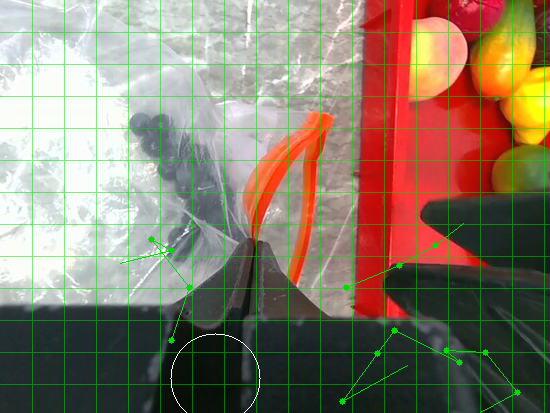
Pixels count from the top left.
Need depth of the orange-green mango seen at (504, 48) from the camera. About 35.9 centimetres
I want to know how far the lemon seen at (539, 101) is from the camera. About 38.3 centimetres
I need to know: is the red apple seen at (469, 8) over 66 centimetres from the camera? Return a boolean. False
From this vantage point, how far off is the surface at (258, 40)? About 31.9 centimetres
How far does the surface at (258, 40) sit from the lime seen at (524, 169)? About 32.9 centimetres
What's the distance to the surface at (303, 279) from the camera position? About 36.5 centimetres
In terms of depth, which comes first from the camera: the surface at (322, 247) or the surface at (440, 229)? The surface at (440, 229)
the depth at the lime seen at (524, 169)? About 39.8 centimetres
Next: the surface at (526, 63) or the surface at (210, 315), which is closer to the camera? The surface at (210, 315)
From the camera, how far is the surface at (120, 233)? About 29.5 centimetres
